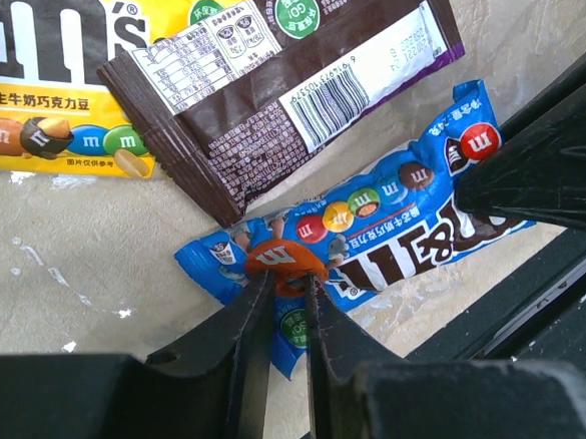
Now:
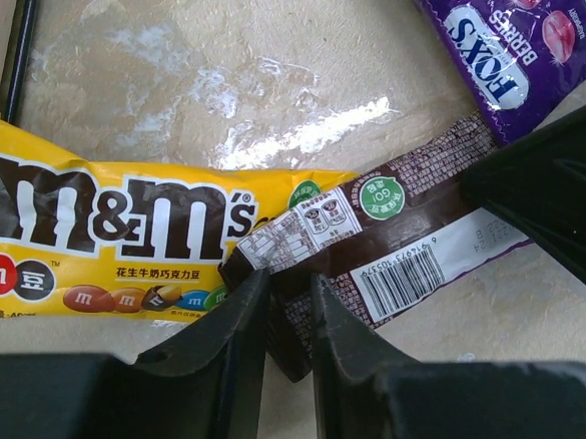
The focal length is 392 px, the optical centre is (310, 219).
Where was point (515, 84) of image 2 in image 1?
out of view
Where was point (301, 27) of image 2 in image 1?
out of view
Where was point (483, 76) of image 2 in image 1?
out of view
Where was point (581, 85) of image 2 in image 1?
out of view
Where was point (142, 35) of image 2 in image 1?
out of view
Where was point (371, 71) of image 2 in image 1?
out of view
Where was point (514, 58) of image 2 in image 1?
out of view
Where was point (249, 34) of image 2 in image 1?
out of view
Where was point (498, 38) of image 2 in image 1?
out of view
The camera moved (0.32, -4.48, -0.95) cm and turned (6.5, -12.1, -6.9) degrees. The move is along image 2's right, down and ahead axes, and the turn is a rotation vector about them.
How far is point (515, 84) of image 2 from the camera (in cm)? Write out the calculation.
Same point in image 1: out of view, so can't triangulate
Estimated depth ≈ 14.6 cm
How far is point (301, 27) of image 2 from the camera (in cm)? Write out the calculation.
Same point in image 1: out of view, so can't triangulate
Estimated depth ≈ 15.5 cm
